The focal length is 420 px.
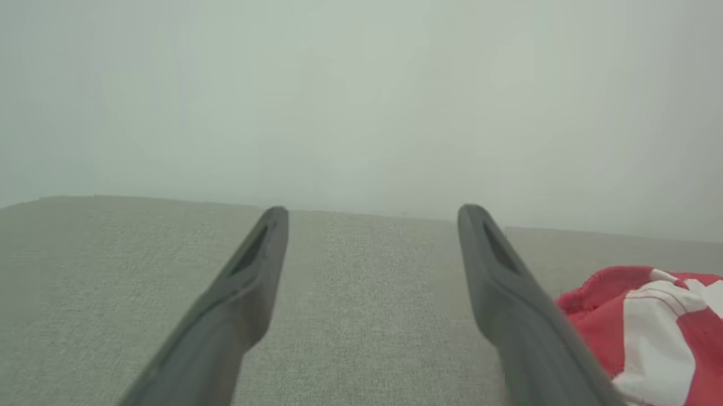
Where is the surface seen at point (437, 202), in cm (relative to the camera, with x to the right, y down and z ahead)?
(11.8, -0.1, 64.3)

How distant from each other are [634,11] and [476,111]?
24.5cm

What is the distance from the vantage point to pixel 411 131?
1.947 feet

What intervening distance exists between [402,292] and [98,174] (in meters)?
0.485

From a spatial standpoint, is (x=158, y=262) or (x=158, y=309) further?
(x=158, y=262)

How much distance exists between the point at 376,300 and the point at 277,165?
32.8 cm

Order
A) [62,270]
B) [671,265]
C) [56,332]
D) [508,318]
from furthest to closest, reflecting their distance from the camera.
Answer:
[671,265] → [62,270] → [56,332] → [508,318]

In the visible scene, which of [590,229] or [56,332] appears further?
[590,229]

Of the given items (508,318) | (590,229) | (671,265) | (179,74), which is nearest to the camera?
(508,318)

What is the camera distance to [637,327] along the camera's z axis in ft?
0.735

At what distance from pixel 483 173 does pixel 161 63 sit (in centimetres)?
46.8

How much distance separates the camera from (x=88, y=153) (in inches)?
22.60

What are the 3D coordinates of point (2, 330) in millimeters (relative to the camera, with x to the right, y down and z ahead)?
(-238, 85, 271)

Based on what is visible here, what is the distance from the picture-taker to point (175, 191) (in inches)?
23.75

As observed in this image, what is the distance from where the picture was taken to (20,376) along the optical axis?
0.792ft

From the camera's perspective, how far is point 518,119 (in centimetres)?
59.8

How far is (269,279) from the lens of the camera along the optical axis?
0.092 meters

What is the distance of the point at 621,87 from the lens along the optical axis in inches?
23.18

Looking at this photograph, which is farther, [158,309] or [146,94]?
[146,94]

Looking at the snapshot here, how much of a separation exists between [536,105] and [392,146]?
212 millimetres

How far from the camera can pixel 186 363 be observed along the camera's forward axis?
2.74 inches

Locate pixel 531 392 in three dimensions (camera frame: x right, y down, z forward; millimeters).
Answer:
(28, 31, 67)

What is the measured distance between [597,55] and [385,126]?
308mm
